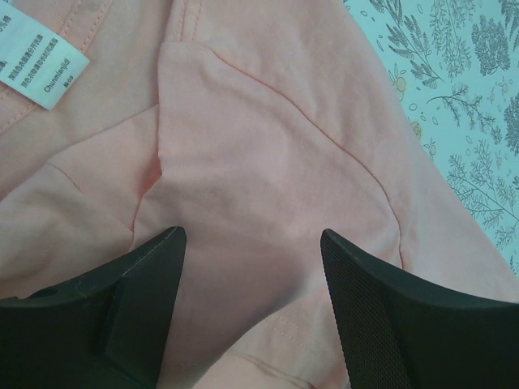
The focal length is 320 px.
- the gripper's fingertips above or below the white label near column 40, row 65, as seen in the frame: below
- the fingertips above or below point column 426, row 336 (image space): above
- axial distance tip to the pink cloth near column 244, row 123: 4.7 centimeters
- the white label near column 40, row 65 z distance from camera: 11.5 centimeters
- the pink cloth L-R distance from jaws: 0.3 centimeters left
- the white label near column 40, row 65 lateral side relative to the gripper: left
